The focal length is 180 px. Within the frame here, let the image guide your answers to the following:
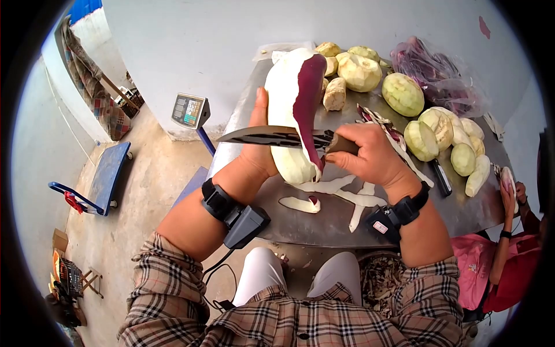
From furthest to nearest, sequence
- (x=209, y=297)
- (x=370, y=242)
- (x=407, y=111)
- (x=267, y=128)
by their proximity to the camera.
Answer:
(x=209, y=297)
(x=407, y=111)
(x=370, y=242)
(x=267, y=128)

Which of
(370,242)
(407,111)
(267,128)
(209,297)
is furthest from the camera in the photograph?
(209,297)

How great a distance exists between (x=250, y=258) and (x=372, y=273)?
675mm

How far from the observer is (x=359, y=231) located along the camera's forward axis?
26.4cm

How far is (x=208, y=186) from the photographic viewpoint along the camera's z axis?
0.758 ft

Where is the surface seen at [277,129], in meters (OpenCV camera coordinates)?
(-0.004, -0.049, 0.193)

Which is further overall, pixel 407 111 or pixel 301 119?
pixel 407 111

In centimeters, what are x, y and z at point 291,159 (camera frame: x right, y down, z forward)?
(1.3, -1.6, 20.8)

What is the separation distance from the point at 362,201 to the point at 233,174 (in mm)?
217

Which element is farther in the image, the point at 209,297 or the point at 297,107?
the point at 209,297

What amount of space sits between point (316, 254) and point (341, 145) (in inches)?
36.15

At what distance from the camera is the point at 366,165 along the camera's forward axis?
0.20 m

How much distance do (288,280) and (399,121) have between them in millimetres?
931

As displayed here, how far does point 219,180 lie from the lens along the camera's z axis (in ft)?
0.76

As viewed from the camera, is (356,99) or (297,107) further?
(356,99)

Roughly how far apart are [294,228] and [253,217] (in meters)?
0.08

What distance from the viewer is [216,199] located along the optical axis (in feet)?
0.71

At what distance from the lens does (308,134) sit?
20.6 centimetres

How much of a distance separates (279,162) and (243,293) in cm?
48.8

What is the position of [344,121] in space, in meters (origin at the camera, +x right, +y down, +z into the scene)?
(0.153, -0.124, 0.394)

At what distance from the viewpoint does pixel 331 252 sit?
962 mm

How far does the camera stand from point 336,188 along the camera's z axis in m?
0.30

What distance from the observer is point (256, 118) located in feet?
0.69
